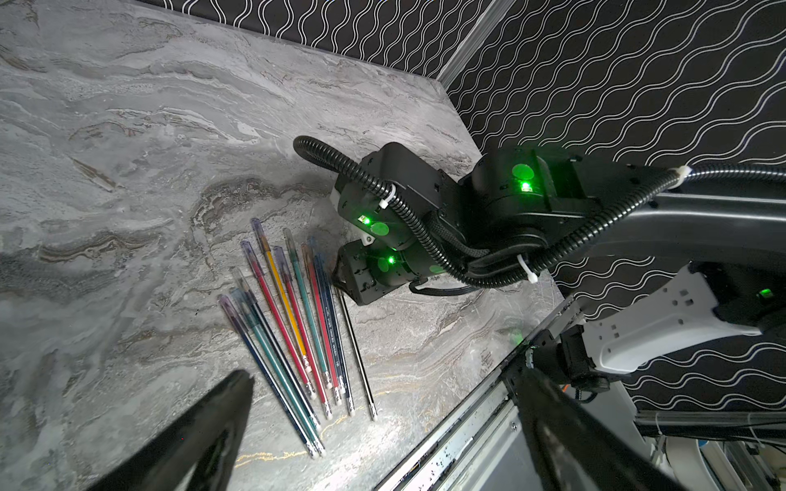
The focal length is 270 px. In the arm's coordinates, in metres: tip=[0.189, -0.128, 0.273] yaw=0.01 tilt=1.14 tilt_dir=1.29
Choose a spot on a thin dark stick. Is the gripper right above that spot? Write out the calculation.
Thin dark stick: at (345, 311)
Going straight down, the gripper lands at: (254, 413)
Error right in the image ~ 0.087 m
Error up in the image ~ 0.112 m
Image right, in the arm's axes = (cos(yaw), sin(yaw)) = (cos(0.01), sin(0.01)) = (1.000, 0.010)
Image up, in the arm's axes = (-sin(yaw), cos(yaw)) = (-0.010, 1.000)
Move = error right * image right + error up * image up = 0.087 * (1.000, 0.010) + 0.112 * (-0.010, 1.000) = (0.086, 0.113) m
Goal = tip + move = (0.189, -0.128) + (0.086, 0.113) = (0.275, -0.015) m
Length of the move = sqrt(0.086**2 + 0.113**2) = 0.142 m
Lined up (within 0.02 m)? 0.142 >= 0.02, so no
